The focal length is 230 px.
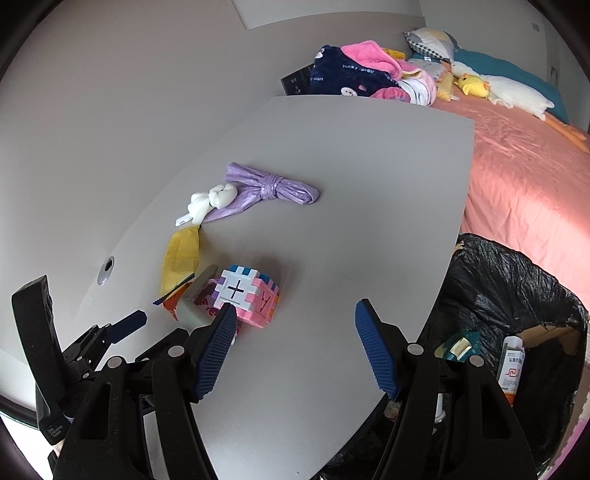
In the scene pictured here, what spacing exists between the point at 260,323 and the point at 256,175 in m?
0.188

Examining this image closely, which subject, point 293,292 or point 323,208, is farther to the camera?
point 323,208

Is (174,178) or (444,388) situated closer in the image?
(444,388)

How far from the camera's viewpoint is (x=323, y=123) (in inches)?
13.71

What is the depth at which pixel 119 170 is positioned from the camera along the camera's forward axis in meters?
0.319

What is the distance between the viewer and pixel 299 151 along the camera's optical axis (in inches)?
12.51

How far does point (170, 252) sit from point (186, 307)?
0.086 meters

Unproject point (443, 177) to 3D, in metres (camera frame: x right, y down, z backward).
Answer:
(0.175, -0.084, -0.217)

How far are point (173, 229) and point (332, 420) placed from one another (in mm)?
324

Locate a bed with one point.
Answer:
(516, 177)

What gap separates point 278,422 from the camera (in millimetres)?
141

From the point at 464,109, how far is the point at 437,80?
27.6cm

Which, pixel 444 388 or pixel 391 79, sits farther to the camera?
pixel 391 79

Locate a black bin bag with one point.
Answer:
(516, 295)

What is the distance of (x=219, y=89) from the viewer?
403 millimetres

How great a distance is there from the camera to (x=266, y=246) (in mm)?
238

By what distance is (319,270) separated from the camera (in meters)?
0.205

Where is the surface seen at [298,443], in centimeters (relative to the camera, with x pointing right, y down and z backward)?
(0.3, 15.0, -12.7)

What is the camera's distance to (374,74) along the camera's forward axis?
16.88 inches
